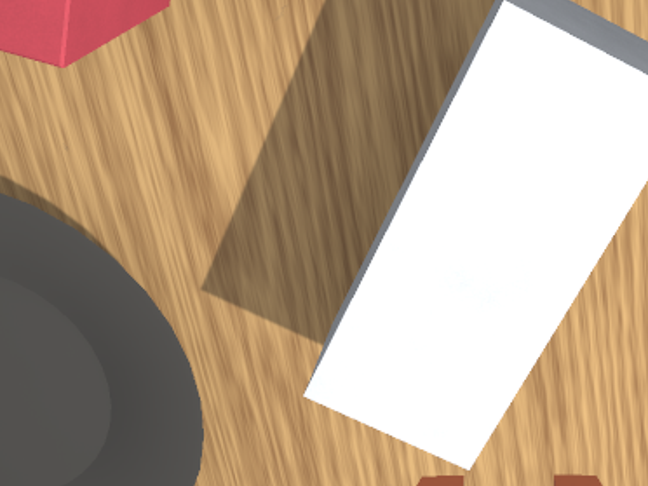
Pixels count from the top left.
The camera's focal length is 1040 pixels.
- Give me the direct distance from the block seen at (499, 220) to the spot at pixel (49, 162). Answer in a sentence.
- The spot at pixel (49, 162) lies at a distance from the block seen at (499, 220) of about 169 millimetres.
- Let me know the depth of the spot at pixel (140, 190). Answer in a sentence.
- The z-distance from the camera to the spot at pixel (140, 190) is 385 millimetres.
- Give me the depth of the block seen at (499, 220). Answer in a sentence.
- The camera is separated from the block seen at (499, 220) by 307 millimetres.
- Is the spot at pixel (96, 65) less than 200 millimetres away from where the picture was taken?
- No.
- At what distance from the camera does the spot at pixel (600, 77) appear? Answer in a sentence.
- Along the camera's viewing axis, the spot at pixel (600, 77) is 284 millimetres out.
